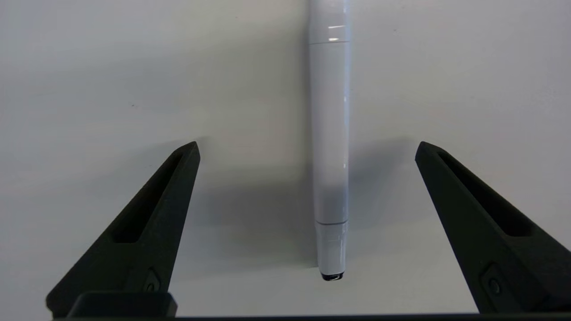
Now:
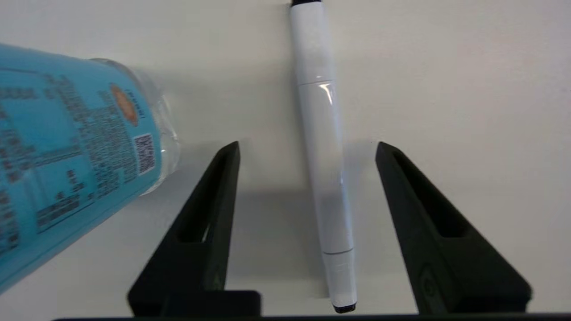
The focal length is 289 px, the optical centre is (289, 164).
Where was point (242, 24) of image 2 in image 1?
out of view
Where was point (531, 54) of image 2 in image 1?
out of view
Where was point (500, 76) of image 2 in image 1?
out of view
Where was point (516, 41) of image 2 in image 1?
out of view
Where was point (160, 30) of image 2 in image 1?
out of view
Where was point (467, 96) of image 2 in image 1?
out of view
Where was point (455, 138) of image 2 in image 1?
out of view
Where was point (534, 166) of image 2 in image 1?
out of view
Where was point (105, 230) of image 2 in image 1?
out of view
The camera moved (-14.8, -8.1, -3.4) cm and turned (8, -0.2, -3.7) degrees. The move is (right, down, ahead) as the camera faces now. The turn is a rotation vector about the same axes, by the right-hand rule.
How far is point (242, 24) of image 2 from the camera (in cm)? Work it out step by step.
Same point in image 1: out of view, so can't triangulate
Depth by eye ≈ 13.5 cm
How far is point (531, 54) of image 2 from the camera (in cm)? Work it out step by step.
Same point in image 1: out of view, so can't triangulate
Depth by eye ≈ 14.1 cm
